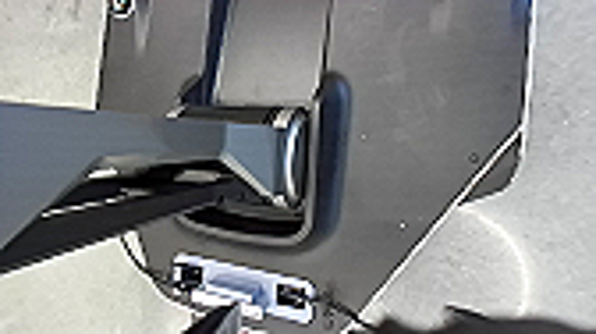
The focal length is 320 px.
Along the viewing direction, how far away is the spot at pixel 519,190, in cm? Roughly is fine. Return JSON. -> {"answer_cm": 60}
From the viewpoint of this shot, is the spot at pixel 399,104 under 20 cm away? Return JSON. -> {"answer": false}
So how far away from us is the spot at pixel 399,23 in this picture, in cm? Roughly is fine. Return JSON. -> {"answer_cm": 39}
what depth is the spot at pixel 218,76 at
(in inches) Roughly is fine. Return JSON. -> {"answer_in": 20}
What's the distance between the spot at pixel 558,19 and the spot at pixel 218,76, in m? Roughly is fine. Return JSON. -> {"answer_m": 0.59}
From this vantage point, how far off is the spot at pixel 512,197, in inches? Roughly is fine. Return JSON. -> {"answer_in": 24}
